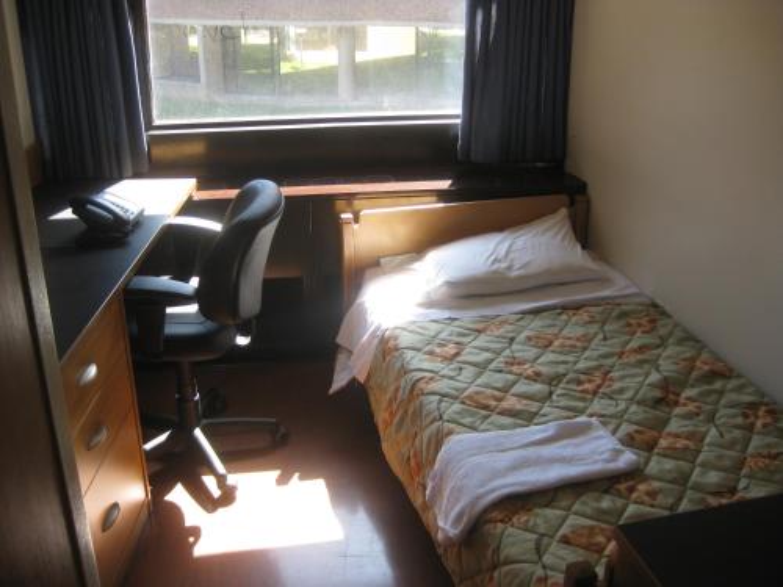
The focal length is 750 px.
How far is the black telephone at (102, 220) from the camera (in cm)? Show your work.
Opposite edges: (70, 209), (143, 209)
Actual span across the view ≈ 20.8 cm
Span in pixels = 143 − 70 = 73 px
Distance = focal length × actual span / span in pixels = 750 × 20.8 / 73 = 213.7 cm
